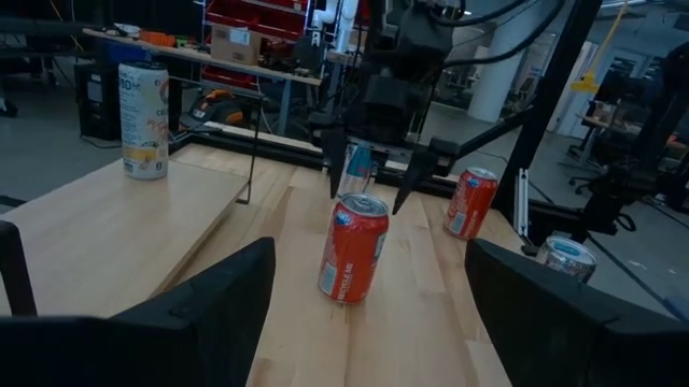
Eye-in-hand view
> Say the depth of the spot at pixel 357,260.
0.38 m.
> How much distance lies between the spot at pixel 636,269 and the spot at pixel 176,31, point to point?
4.68 m.
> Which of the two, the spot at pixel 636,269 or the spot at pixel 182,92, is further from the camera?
The spot at pixel 182,92.
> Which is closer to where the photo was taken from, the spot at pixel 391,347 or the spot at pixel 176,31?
The spot at pixel 391,347.
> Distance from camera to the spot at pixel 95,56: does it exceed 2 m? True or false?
True.
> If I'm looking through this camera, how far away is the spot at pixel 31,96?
3.50 m.
